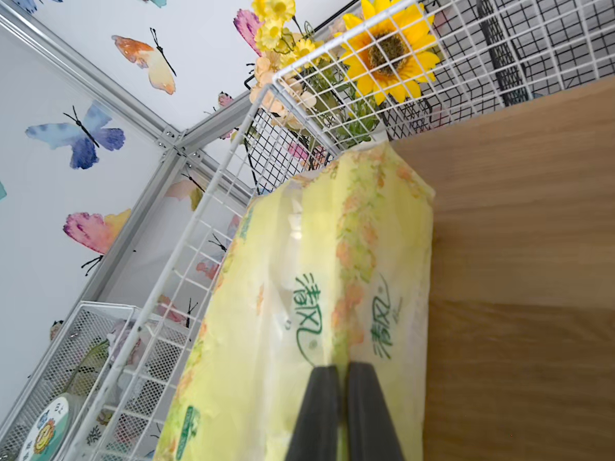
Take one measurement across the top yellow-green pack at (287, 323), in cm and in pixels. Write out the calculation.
True size: about 8.8 cm
Endpoints: (204, 320), (427, 330)
Apparent size = sqrt((427 - 204)^2 + (330 - 320)^2) = 223 px
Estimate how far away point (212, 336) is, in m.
0.135
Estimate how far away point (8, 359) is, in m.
0.488
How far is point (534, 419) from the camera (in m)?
0.102
